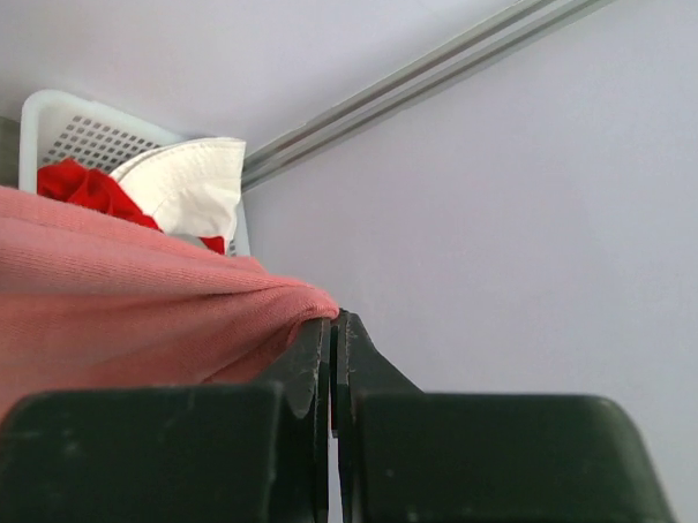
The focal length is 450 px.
So is the spot at column 190, row 338 further from the camera than 400 millimetres, would you say?
No

So is the spot at column 525, row 27 further from the camera than 260 millimetres, would you say?
Yes

So is the spot at column 616, row 463 further from the camera than 20 millimetres, would you say?
Yes

